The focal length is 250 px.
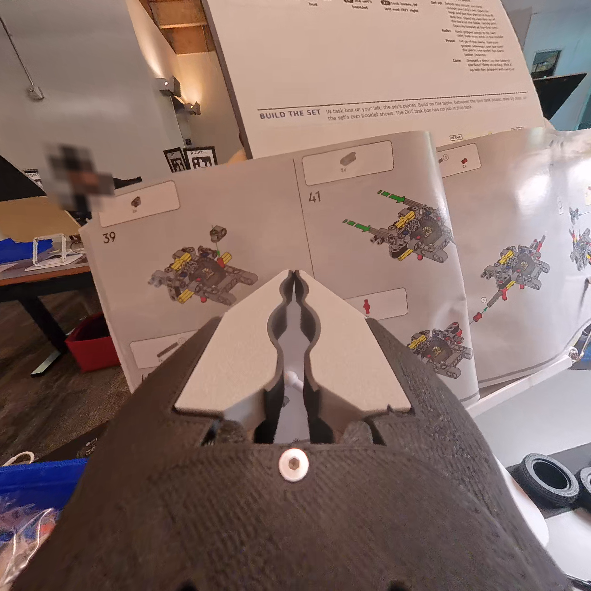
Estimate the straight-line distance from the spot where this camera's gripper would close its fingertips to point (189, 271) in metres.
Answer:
0.066

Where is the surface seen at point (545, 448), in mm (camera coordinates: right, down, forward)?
(308, 188, 305)

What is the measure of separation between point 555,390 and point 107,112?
4749mm

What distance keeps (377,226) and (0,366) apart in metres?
2.733

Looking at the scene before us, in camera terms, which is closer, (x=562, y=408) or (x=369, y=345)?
(x=369, y=345)

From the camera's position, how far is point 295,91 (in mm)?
170

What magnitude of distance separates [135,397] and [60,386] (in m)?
2.083

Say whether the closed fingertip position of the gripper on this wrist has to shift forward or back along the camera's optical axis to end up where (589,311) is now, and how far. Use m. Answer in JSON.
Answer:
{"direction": "forward", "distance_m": 0.098}

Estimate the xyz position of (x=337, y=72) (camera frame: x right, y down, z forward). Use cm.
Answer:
(3.1, -16.2, 18.0)

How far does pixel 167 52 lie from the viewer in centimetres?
425.2

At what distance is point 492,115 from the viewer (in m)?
0.216

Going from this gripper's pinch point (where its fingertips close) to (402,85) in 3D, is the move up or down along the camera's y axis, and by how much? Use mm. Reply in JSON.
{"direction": "up", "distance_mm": 150}

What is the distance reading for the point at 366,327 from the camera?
92 millimetres

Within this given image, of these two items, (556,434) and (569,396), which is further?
(569,396)

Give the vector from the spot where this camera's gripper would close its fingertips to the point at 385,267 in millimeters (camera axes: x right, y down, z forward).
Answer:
(60, -4, 13)

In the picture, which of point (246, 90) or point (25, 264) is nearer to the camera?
point (246, 90)

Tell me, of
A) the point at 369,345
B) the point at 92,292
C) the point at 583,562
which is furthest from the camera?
the point at 92,292

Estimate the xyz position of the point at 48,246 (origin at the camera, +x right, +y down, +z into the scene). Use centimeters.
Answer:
(-161.7, -32.4, 162.5)

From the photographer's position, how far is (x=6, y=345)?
1.985 metres

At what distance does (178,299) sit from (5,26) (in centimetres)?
510.3

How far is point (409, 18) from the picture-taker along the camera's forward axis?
0.204 metres

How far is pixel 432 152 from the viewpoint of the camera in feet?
0.524

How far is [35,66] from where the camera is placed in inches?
116.35

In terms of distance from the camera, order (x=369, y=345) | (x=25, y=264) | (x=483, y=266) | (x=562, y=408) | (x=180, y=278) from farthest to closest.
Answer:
(x=25, y=264), (x=562, y=408), (x=483, y=266), (x=180, y=278), (x=369, y=345)

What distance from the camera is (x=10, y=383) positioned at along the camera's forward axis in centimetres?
158.8

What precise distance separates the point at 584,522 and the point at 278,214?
414 millimetres

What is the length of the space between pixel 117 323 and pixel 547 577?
0.201 m
